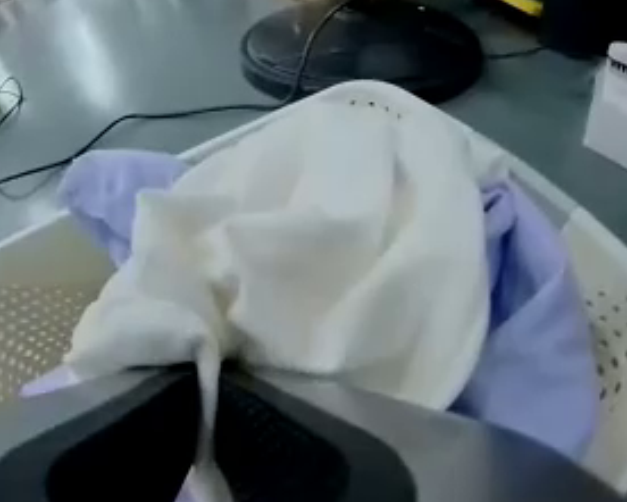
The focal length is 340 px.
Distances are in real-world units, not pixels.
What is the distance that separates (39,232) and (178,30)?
76.3 cm

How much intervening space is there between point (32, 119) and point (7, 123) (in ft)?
0.26

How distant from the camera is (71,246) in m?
0.17

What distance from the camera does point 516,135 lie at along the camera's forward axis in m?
0.42

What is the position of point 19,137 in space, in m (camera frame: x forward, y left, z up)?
(0.455, 0.535, 0.202)

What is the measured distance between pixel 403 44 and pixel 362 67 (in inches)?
3.56

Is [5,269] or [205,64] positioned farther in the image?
[205,64]

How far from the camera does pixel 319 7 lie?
54.1cm

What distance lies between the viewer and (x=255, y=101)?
475 millimetres

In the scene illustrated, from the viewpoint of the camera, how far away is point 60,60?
662 millimetres

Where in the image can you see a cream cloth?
[328,232]

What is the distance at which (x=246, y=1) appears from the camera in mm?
769

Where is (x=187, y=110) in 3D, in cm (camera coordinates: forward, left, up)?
(47.0, 18.6, 21.6)

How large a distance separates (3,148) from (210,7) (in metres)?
0.67

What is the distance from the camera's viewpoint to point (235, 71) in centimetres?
53.2

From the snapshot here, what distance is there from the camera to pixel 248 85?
1.644 ft
